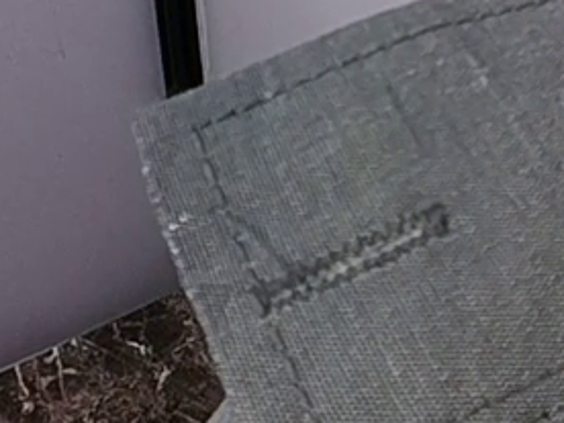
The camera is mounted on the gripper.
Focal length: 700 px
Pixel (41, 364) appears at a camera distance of 64.8cm.
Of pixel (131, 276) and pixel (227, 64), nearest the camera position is pixel (227, 64).
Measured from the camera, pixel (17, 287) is 67.4cm away.
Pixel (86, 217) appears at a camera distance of 69.9cm.
